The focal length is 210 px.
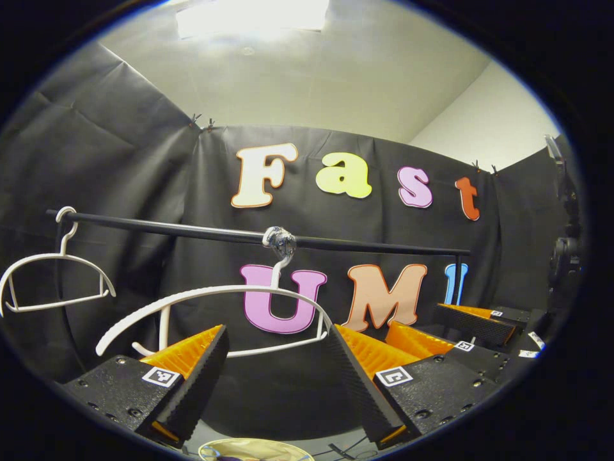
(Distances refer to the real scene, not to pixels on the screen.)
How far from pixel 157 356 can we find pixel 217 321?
2.154 ft

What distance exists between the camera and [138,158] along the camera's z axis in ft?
1.631

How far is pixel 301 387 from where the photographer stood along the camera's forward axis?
538mm

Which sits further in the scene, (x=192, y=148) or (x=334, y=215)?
(x=192, y=148)

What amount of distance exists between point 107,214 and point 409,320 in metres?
1.071

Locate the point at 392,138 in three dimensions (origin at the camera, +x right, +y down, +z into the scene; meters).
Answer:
(1.051, -1.222, 2.064)

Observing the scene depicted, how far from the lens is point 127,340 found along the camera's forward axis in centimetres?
38.0

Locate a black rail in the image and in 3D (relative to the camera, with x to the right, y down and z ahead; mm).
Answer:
(178, 229), at (-161, -2, 221)

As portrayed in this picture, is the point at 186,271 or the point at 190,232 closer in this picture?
the point at 190,232

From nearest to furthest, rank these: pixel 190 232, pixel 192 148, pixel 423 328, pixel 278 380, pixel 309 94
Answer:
pixel 190 232 < pixel 278 380 < pixel 423 328 < pixel 192 148 < pixel 309 94

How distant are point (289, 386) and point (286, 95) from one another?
2288 mm

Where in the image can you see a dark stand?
(565, 250)

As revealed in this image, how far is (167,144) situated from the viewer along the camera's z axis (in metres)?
0.652

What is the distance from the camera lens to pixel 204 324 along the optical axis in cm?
59.8

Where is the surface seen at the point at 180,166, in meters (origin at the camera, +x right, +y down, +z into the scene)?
(-0.565, -0.340, 0.761)

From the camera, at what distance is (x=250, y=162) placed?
0.812 meters

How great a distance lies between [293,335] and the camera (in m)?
0.616

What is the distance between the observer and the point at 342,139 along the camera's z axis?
0.856 m

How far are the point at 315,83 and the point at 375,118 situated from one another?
74.8 cm
